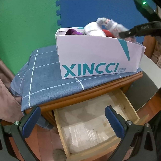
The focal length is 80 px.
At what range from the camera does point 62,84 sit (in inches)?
7.30

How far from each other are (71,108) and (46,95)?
0.831 feet

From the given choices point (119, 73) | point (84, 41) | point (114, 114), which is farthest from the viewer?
point (119, 73)

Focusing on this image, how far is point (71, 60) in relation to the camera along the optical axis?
17.5 cm

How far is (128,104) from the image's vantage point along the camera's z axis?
34.7 cm

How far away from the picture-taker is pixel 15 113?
40.2 cm

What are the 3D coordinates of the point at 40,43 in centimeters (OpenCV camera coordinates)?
(-27.5, -26.9, 44.5)

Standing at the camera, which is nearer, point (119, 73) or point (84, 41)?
point (84, 41)

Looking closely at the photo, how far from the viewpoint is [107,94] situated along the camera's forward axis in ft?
1.499

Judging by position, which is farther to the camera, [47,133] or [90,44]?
[47,133]

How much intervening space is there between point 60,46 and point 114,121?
162 millimetres

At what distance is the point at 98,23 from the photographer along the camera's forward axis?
0.202 m

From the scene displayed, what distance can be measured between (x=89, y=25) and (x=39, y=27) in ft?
1.219

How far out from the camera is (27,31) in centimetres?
34.7

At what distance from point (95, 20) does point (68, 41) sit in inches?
19.16

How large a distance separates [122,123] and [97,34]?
0.755 ft

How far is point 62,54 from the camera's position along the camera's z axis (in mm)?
160

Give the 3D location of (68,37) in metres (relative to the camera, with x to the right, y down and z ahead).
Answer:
(-0.022, -0.086, 0.135)

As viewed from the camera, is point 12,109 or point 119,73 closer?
point 119,73

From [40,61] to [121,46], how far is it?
0.295 meters

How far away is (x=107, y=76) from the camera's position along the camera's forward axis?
0.216m

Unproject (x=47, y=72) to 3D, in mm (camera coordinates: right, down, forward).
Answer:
(-105, -27, 228)

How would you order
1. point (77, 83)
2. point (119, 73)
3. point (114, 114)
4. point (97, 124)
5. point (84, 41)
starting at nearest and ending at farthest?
point (114, 114) < point (84, 41) < point (77, 83) < point (119, 73) < point (97, 124)
